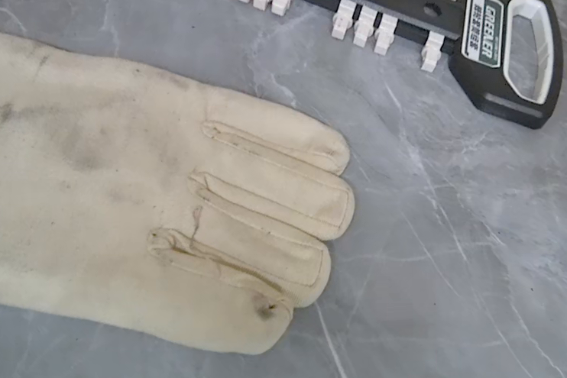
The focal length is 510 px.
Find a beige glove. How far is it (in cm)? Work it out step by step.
Position in the image: (35, 176)
Endpoints: (36, 309), (91, 57)
Apparent size = sqrt((91 - 36)**2 + (309 - 57)**2) = 258 px
True size ~ 12.9 cm
Depth = focal length * true size / apparent size = 510 * 12.9 / 258 = 25.5 cm
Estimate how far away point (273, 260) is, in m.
0.26
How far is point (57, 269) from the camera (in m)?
0.23
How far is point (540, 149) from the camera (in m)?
0.36
